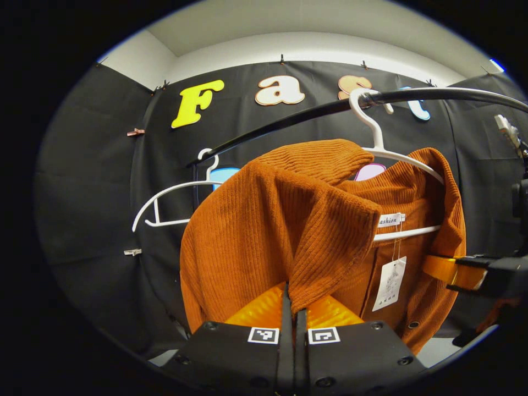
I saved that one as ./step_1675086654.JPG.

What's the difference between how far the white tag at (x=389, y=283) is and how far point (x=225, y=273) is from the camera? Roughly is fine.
About 41 mm
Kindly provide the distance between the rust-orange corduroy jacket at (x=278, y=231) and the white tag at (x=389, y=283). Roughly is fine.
About 201 mm
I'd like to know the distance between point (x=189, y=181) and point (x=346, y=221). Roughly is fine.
About 816 mm
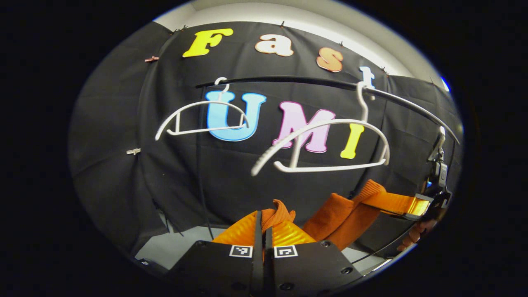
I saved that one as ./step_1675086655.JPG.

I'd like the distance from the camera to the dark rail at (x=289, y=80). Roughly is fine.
About 248 mm
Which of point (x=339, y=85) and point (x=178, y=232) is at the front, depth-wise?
Point (x=339, y=85)
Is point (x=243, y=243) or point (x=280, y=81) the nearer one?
Point (x=243, y=243)
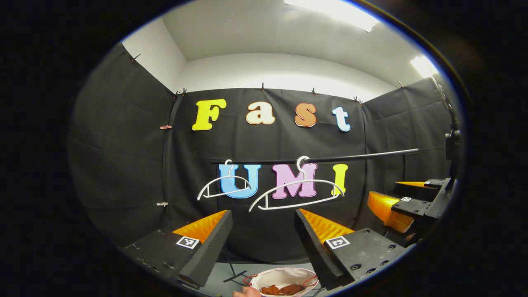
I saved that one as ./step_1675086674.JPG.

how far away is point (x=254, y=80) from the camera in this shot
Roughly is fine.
About 1252 mm
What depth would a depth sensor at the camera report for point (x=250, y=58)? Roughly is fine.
About 1347 mm
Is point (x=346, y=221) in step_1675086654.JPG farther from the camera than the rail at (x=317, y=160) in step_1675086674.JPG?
No
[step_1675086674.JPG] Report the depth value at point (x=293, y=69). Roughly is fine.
About 1315 mm
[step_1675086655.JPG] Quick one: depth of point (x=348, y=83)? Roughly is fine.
About 185 mm
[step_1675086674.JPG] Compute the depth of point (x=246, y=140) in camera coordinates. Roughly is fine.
About 1034 mm
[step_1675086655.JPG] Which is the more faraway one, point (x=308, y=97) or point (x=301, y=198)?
Point (x=301, y=198)
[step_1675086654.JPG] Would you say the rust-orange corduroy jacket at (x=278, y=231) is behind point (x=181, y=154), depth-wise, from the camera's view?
No
